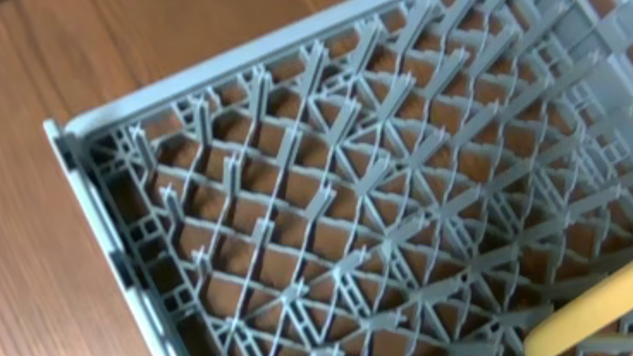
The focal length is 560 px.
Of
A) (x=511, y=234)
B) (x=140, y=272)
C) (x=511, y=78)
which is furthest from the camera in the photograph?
(x=511, y=78)

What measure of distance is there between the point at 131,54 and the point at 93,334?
27.0cm

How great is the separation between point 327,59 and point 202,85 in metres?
0.125

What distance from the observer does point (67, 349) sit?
1.463 ft

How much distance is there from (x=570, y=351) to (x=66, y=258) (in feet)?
1.507

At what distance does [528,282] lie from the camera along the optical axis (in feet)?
1.701

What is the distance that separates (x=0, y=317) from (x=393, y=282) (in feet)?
1.117

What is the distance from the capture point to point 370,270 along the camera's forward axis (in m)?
0.501

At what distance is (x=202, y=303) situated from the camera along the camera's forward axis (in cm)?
47.0

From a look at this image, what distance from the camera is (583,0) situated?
557 mm

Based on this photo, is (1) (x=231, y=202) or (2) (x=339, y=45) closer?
(1) (x=231, y=202)

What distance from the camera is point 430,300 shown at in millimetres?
497

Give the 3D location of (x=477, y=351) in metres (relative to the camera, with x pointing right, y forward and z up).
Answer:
(0.140, 0.488, -0.153)

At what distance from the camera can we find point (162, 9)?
0.568 m

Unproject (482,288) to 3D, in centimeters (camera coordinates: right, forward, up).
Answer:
(14.9, 51.0, -10.0)

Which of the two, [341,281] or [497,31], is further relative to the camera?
[497,31]

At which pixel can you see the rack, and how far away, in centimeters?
[410,207], 52.6 centimeters

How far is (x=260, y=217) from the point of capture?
0.503 m
